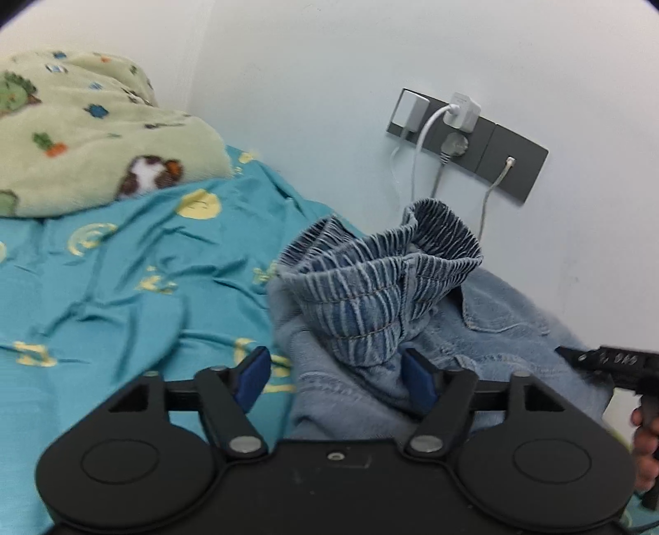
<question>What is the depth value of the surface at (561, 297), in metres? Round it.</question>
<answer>~0.32 m.</answer>
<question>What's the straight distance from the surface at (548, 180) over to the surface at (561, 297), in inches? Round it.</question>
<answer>~6 in.</answer>
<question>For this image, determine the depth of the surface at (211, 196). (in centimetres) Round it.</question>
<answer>~40 cm.</answer>
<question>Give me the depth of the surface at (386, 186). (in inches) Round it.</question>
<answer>~19 in.</answer>
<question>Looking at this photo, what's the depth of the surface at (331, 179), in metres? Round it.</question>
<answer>~0.55 m.</answer>
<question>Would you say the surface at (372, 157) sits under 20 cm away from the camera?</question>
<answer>No.</answer>
